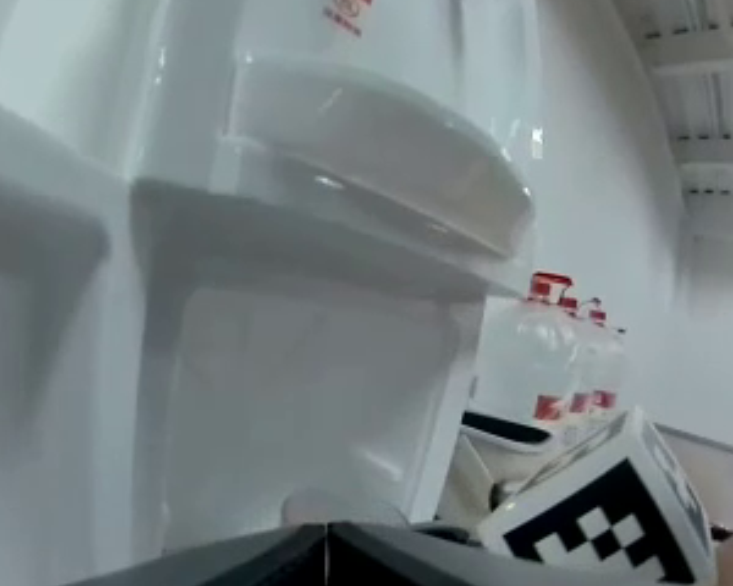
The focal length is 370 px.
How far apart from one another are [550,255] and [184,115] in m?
1.52

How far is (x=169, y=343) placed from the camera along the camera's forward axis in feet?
0.46

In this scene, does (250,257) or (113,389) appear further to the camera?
(250,257)

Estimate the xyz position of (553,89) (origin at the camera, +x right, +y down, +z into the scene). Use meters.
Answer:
(0.782, -0.821, 1.430)

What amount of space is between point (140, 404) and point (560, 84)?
190.0 centimetres

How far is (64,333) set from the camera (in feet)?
0.30

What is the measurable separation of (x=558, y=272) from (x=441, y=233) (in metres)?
1.48

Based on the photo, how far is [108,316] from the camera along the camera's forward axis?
0.337ft

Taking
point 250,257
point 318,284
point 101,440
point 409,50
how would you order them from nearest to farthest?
point 101,440, point 250,257, point 318,284, point 409,50

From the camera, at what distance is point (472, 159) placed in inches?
7.07

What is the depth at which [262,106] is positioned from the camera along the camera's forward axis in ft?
0.42

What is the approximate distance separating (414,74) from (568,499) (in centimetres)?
24.9

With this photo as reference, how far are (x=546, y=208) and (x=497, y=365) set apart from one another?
73.3cm

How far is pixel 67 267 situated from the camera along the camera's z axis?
90 mm

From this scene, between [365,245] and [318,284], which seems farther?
[318,284]

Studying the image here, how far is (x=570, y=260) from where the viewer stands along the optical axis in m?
1.58

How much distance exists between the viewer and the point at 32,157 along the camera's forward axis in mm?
61

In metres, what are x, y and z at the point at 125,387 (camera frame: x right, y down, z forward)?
(-0.089, 0.034, 0.115)

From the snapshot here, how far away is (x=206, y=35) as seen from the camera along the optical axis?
0.12 metres

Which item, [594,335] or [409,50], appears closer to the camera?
[409,50]

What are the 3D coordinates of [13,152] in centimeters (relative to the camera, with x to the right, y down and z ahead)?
(-7.2, -3.4, 5.5)

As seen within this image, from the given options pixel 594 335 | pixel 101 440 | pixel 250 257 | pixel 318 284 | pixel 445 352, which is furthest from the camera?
pixel 594 335

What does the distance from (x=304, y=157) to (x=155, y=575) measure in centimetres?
14.4
